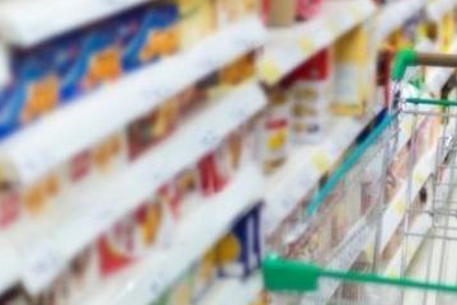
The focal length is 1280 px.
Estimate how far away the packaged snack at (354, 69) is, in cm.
366.6
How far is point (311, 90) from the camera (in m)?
3.463
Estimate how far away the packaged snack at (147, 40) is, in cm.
215.6
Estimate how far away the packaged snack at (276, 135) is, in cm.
324.0
